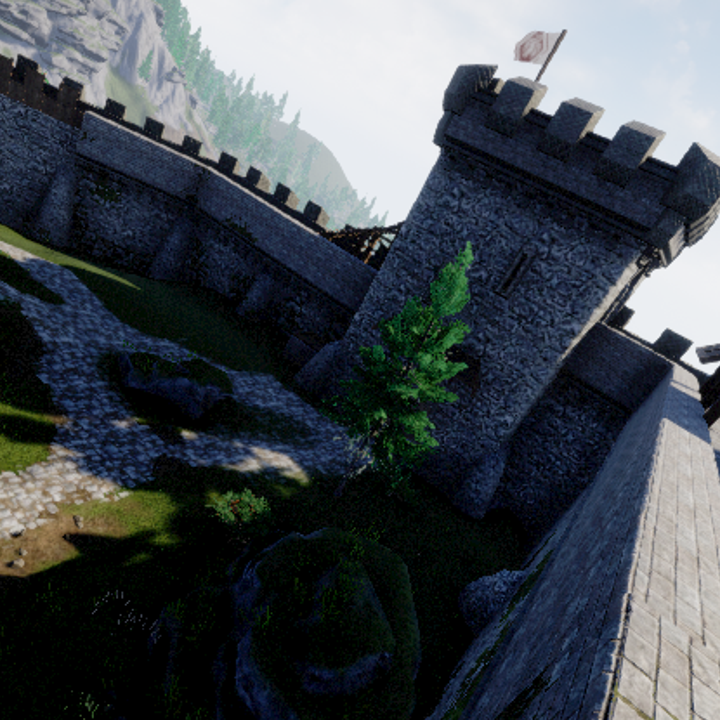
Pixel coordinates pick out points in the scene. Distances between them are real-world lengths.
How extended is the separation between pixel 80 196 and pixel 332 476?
93.1 feet

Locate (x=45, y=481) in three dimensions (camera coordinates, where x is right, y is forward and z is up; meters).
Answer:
(-9.43, 15.38, -3.64)

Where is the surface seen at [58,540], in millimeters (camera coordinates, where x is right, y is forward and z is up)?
(-8288, 13931, -4948)

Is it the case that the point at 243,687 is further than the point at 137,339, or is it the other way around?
the point at 137,339

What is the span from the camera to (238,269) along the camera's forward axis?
1513 inches

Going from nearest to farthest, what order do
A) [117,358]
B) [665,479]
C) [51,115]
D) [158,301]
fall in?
1. [665,479]
2. [117,358]
3. [158,301]
4. [51,115]

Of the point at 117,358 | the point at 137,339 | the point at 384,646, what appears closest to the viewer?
the point at 384,646

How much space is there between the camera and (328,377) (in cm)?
3098

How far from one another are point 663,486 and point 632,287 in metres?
25.9

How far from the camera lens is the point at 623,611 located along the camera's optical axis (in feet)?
12.2

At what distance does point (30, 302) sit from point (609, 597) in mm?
24659

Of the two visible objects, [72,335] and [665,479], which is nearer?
[665,479]

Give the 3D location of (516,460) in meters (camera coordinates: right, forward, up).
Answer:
(8.01, 29.74, -5.39)

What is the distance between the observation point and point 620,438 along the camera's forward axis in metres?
20.1

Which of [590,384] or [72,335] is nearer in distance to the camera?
[72,335]

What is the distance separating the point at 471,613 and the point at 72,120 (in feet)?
123

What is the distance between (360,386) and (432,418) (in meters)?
9.37

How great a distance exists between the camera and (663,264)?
104 feet

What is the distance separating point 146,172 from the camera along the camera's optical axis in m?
38.0

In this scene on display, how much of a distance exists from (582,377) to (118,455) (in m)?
21.1

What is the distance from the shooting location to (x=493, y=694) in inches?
206

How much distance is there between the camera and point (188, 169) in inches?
1516

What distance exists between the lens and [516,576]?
65.9 ft
